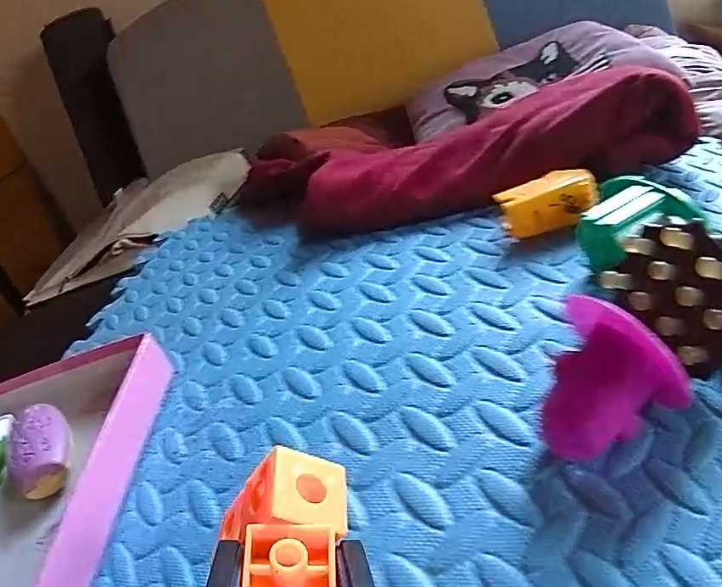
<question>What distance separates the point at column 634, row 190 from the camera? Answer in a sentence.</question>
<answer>The camera is 25.0 cm from the point at column 634, row 190.</answer>
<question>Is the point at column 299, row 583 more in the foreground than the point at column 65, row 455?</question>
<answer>Yes</answer>
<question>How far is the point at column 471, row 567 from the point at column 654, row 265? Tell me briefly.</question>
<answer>About 12.7 cm.</answer>
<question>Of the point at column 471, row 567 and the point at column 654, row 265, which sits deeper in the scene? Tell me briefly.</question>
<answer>The point at column 654, row 265, I'd say.</answer>
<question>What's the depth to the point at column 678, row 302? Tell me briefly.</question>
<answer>16.6 cm from the camera.</answer>
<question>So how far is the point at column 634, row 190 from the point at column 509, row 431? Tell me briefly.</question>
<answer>roughly 15.5 cm</answer>
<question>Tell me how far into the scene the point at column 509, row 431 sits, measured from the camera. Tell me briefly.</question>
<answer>Somewhere near 19.0 cm.</answer>
